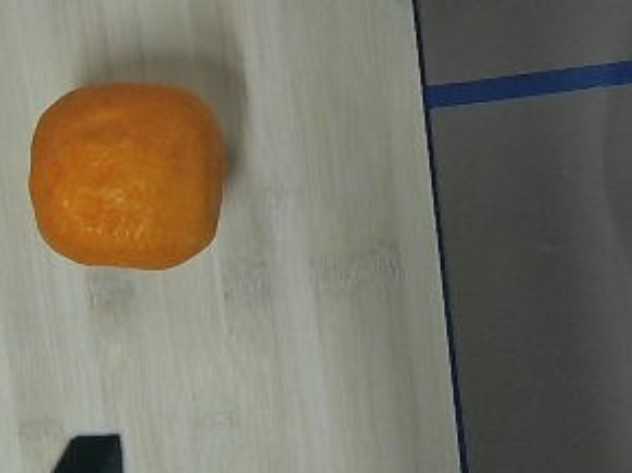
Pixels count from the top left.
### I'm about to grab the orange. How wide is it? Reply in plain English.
Maybe 2.7 in.

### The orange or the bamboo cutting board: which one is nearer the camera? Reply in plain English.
It looks like the orange is nearer.

